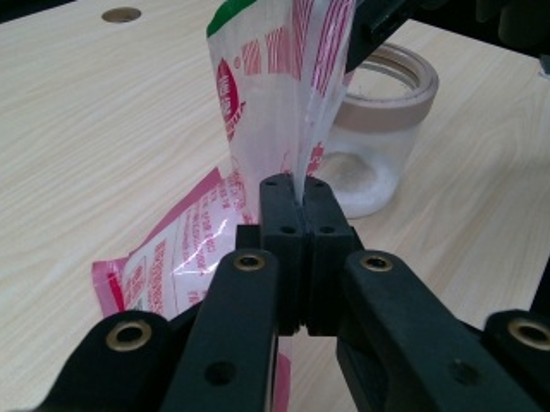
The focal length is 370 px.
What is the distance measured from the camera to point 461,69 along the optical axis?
1.343 ft

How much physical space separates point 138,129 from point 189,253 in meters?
0.19

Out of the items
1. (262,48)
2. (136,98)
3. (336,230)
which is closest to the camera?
(336,230)

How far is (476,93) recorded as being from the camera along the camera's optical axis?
0.38 meters

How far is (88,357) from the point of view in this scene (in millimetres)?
54

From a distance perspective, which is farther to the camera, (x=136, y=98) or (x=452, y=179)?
(x=136, y=98)

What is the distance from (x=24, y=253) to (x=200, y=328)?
226 millimetres

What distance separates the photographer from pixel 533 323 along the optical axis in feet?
0.20

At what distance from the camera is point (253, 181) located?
0.509 feet

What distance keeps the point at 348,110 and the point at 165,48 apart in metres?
0.30

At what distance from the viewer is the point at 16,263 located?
225 mm

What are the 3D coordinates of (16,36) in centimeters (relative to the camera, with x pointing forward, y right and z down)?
(41.9, -29.8, -19.5)

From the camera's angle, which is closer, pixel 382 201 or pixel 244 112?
pixel 244 112

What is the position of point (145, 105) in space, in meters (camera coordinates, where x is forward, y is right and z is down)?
(0.340, -0.120, -0.093)

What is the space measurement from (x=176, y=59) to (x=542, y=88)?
1.267 feet

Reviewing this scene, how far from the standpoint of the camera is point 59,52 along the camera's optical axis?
1.308 feet

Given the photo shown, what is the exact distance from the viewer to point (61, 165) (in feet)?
0.93

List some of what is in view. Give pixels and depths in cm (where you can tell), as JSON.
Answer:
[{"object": "bag", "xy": [272, 88], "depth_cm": 12.3}, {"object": "glass jar", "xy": [384, 121]}]
